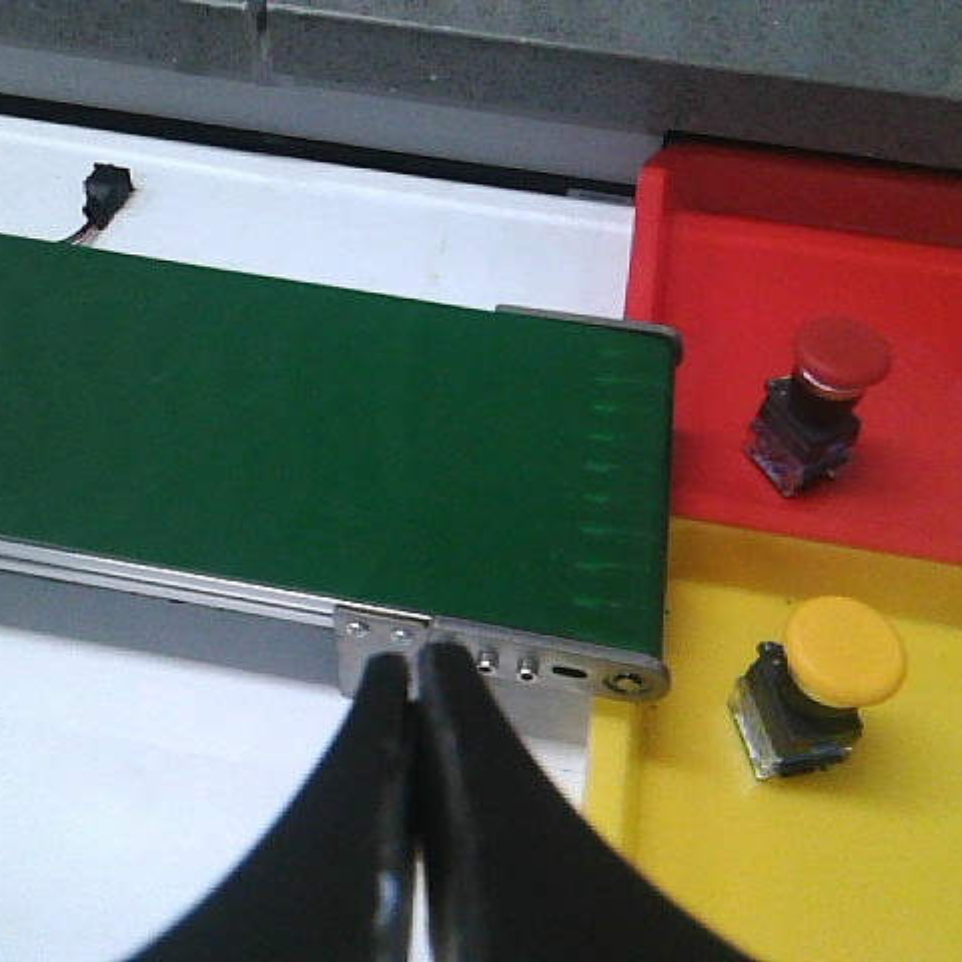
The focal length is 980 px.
Prompt: From the camera's point of view, is the yellow tray @ (914, 850) or the red tray @ (760, 241) farther away?
Response: The red tray is further.

Prompt: open gripper how much for the red button @ (844, 355)? [mm] A rough figure will do.
Response: About 36 millimeters, judging by the image.

Prompt: would the yellow button @ (844, 650) be more than 90 millimeters across
Response: No

Prompt: The red button @ (844, 355) or the yellow button @ (844, 650), which one's closer?
Response: The yellow button is the nearer one.

